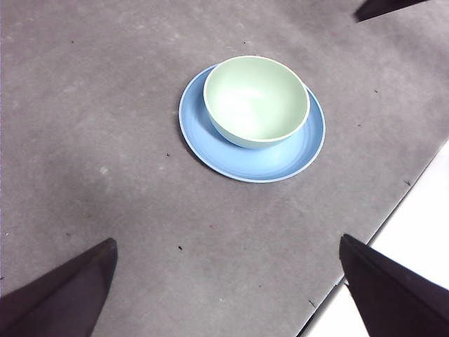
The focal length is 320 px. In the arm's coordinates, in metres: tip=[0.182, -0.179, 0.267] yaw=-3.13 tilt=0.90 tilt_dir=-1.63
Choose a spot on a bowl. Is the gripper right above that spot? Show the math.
Bowl: at (257, 102)
Spot straight below the gripper: (211, 319)
Error right in the image ≈ 0.059 m
Error up in the image ≈ 0.286 m
Image right, in the arm's axes = (cos(yaw), sin(yaw)) = (cos(-3.13), sin(-3.13)) = (-1.000, -0.012)
Image up, in the arm's axes = (-sin(yaw), cos(yaw)) = (0.012, -1.000)
Move = error right × image right + error up × image up = 0.059 × (-1.000, -0.012) + 0.286 × (0.012, -1.000) = (-0.056, -0.287) m
Target = tip + move = (0.182, -0.179) + (-0.056, -0.287) = (0.126, -0.466) m
Length of the move = √((-0.056)² + (-0.287)²) = 0.292 m
Lined up (within 0.02 m)? 0.292 ≥ 0.02, so no
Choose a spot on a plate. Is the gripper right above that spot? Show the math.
Plate: at (231, 158)
Spot straight below the gripper: (211, 319)
Error right in the image ≈ 0.022 m
Error up in the image ≈ 0.193 m
Image right, in the arm's axes = (cos(yaw), sin(yaw)) = (cos(-3.13), sin(-3.13)) = (-1.000, -0.012)
Image up, in the arm's axes = (-sin(yaw), cos(yaw)) = (0.012, -1.000)
Move = error right × image right + error up × image up = 0.022 × (-1.000, -0.012) + 0.193 × (0.012, -1.000) = (-0.020, -0.193) m
Target = tip + move = (0.182, -0.179) + (-0.020, -0.193) = (0.162, -0.372) m
Length of the move = √((-0.020)² + (-0.193)²) = 0.194 m
Lined up (within 0.02 m)? 0.194 ≥ 0.02, so no
